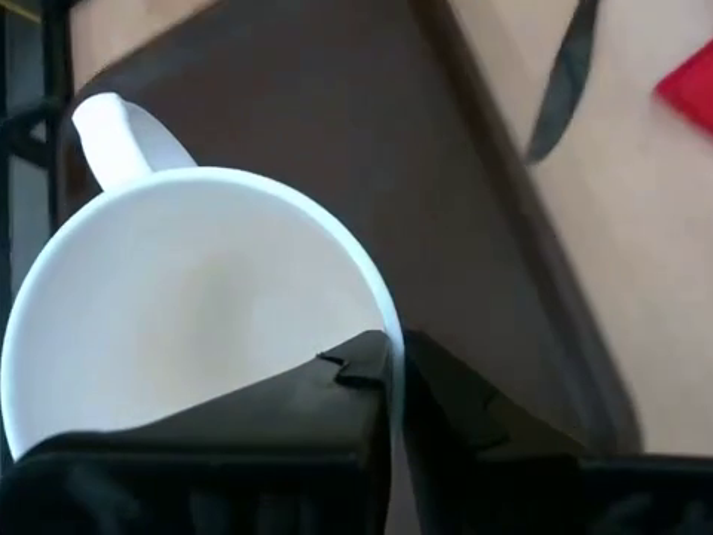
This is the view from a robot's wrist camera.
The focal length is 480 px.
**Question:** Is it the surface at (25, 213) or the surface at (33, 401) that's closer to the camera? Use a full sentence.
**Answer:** Of the surface at (25, 213) and the surface at (33, 401), the camera is closer to the surface at (33, 401).

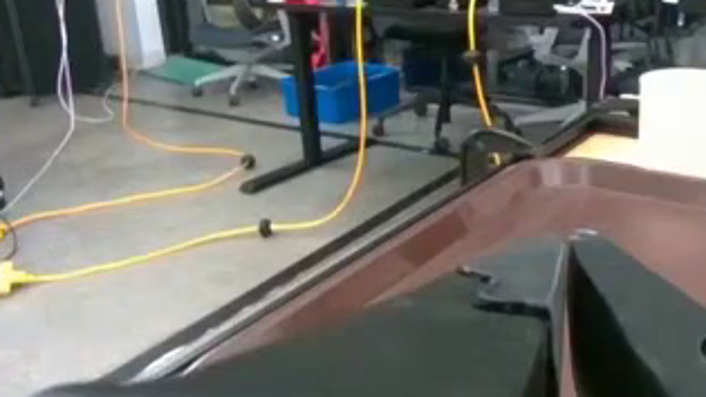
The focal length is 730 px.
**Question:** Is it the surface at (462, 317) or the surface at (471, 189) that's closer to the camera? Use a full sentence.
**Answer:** Of the surface at (462, 317) and the surface at (471, 189), the camera is closer to the surface at (462, 317).

